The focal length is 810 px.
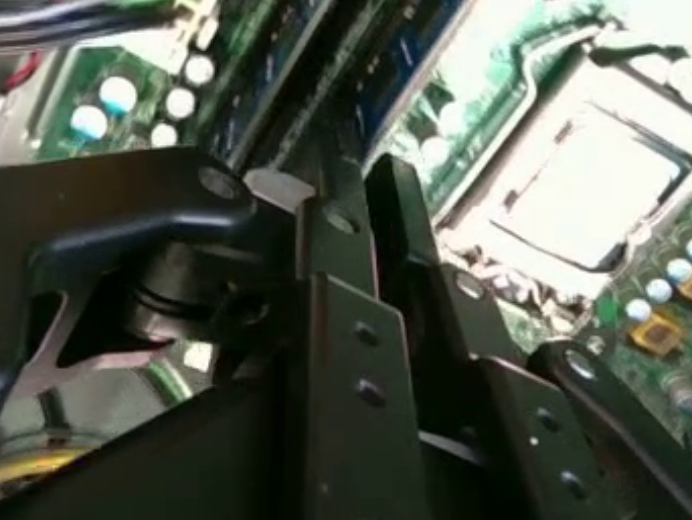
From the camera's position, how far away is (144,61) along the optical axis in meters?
0.16

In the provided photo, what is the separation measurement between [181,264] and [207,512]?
0.140ft

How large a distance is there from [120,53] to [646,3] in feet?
0.36

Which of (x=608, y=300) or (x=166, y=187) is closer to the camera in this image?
(x=166, y=187)

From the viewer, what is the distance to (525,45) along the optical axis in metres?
0.17

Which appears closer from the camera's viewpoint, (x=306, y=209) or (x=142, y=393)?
(x=306, y=209)

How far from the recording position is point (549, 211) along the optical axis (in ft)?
0.64

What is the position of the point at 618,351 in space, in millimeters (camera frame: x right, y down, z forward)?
(75, 25, 228)

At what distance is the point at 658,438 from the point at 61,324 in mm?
84

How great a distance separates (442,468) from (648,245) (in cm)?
12.9

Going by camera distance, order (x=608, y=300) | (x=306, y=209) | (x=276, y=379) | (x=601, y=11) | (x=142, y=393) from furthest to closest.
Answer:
(x=142, y=393), (x=608, y=300), (x=601, y=11), (x=306, y=209), (x=276, y=379)

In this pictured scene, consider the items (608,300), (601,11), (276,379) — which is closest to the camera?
(276,379)

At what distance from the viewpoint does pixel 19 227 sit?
3.42 inches

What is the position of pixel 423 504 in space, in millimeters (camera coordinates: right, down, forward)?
(7, 23, 76)

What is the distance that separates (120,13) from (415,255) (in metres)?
0.06

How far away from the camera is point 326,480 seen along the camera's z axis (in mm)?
72

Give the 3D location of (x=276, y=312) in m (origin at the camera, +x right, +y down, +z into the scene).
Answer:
(-0.009, 0.007, 0.105)

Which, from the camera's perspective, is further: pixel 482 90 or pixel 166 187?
pixel 482 90

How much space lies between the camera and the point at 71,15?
0.12 metres

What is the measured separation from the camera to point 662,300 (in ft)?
0.71

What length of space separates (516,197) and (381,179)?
0.154ft

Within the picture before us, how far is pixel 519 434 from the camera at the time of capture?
0.309 ft

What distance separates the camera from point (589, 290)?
0.21 meters
